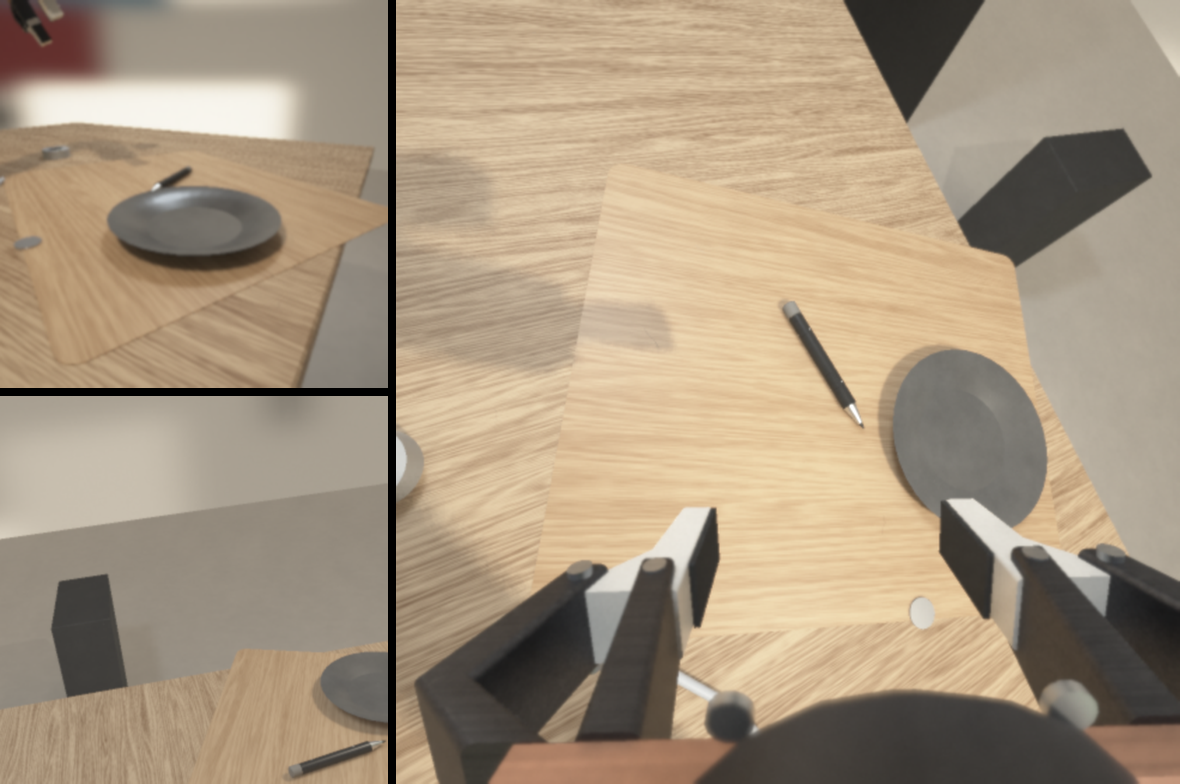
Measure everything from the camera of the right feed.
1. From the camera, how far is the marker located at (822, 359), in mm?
Close to 354 mm.
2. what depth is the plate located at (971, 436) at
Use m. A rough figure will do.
Roughly 0.39 m from the viewpoint.
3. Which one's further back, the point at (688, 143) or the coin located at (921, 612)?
That would be the point at (688, 143).
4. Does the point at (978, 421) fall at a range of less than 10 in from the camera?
no
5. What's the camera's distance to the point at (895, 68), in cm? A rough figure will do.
Approximately 153 cm.
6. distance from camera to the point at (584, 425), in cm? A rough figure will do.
Looks like 29 cm.
